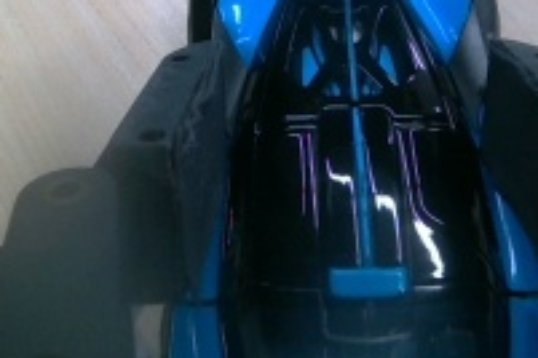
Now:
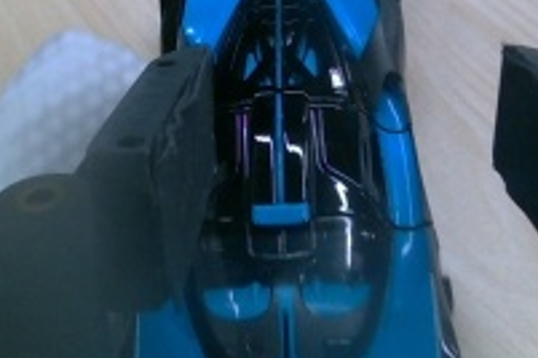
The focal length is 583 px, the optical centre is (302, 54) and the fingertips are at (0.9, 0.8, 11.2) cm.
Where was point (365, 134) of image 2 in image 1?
[467, 166]
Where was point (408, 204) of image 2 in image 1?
[525, 262]
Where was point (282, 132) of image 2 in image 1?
[365, 163]
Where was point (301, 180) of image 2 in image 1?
[394, 237]
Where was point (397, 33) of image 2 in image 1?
[492, 29]
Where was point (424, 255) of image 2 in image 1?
out of view
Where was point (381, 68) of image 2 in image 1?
[478, 75]
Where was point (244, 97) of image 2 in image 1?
[307, 110]
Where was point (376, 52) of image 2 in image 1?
[470, 53]
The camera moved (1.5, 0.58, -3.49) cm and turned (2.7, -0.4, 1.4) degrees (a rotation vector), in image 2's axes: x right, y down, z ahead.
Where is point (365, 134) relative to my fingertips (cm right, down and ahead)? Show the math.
Same point in image 1: (467, 166)
Lens distortion: small
With the camera's turn undone = (467, 166) rotated by (-2.7, 0.4, -1.4) degrees = (476, 191)
Parallax in x = 476 - 365 = 111 px
Pixels from centre = 476 - 302 = 174 px
Depth = (focal length · move right - pixels from centre · move ahead) / parallax = (583 · 1.5 - 174 · (-3.49)) / 111 = (874.5 - (-607.26)) / 111 = 1481.76 / 111 = 13.3 cm
Right of the camera = (x - centre x) · depth / focal length = (365 - 302) · 13.3 / 583 = 1.4 cm
Down from the camera = (y - centre y) · depth / focal length = (134 - 54) · 13.3 / 583 = 1.8 cm
Offset = (right, down, depth) - fingertips = (1.4, 1.8, 13.3) - (0.9, 0.8, 11.2) = (0.5, 1.0, 2.1) cm
Would the fingertips close on that exact spot? no
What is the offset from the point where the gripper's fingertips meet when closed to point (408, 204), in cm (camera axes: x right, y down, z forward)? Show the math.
Same point in image 1: (525, 262)
Lens distortion: small
With the camera's turn undone = (525, 262) rotated by (-2.7, 0.4, -1.4) degrees = (539, 288)
Parallax in x = 539 - 408 = 131 px
Pixels from centre = 539 - 302 = 237 px
Depth = (focal length · move right - pixels from centre · move ahead) / parallax = (583 · 1.5 - 237 · (-3.49)) / 131 = (874.5 - (-827.13)) / 131 = 1701.63 / 131 = 13.0 cm
Right of the camera = (x - centre x) · depth / focal length = (408 - 302) · 13.0 / 583 = 2.4 cm
Down from the camera = (y - centre y) · depth / focal length = (204 - 54) · 13.0 / 583 = 3.3 cm
Offset = (right, down, depth) - fingertips = (2.4, 3.3, 13.0) - (0.9, 0.8, 11.2) = (1.5, 2.5, 1.8) cm
Would the fingertips close on that exact spot? no
